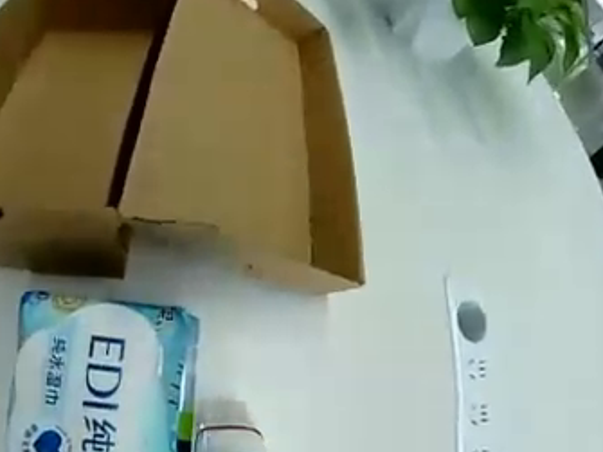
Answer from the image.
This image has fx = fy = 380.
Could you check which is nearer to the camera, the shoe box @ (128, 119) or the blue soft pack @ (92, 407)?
the blue soft pack
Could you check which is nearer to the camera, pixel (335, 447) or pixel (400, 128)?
pixel (335, 447)
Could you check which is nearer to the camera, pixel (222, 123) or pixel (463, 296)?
pixel (222, 123)
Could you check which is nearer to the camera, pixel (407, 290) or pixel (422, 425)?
pixel (422, 425)
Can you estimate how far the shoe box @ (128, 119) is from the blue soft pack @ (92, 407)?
23.8 centimeters
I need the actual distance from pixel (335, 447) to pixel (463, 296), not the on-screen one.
19.2 centimeters
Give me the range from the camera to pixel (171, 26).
23.7 centimeters
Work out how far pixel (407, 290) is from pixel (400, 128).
19.6 centimeters
